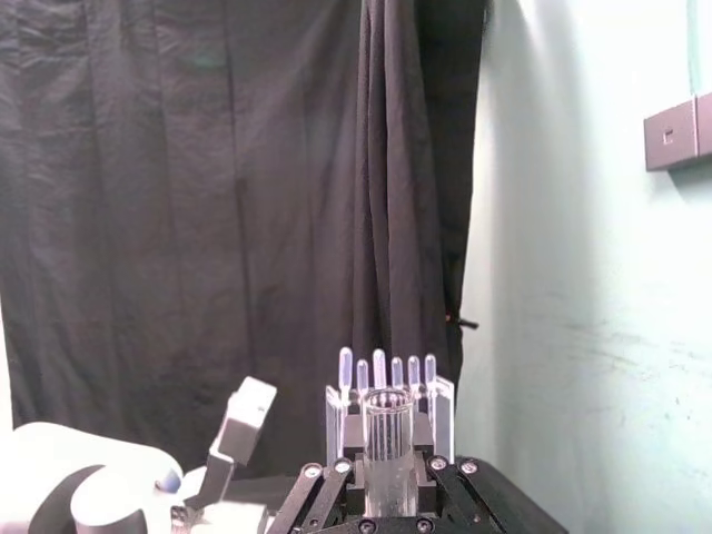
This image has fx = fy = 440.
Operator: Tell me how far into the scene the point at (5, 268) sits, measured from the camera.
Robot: 117.5 centimeters
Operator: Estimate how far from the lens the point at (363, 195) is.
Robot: 105.5 centimeters
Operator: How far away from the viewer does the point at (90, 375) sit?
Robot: 118.6 centimeters
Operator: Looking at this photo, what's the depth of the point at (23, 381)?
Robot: 118.0 centimeters
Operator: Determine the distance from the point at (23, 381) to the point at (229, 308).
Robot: 59.2 centimeters
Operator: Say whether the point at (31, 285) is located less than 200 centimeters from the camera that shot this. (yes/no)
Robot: yes
